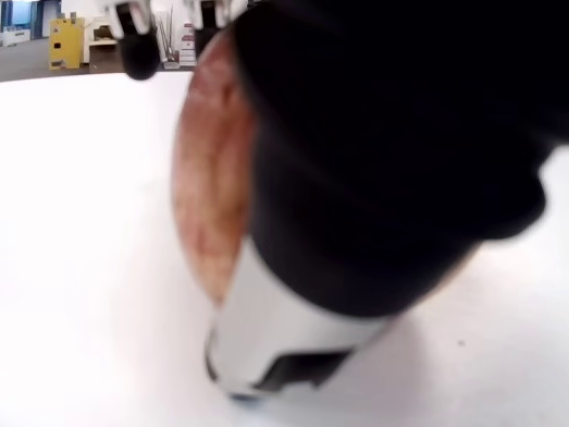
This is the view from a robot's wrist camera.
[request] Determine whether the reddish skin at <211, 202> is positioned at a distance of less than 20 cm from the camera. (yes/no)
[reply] Yes.
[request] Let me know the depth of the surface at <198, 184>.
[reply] 8.6 cm.
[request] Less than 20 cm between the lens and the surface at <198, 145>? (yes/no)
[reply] Yes.
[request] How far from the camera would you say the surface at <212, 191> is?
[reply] 8.5 cm.
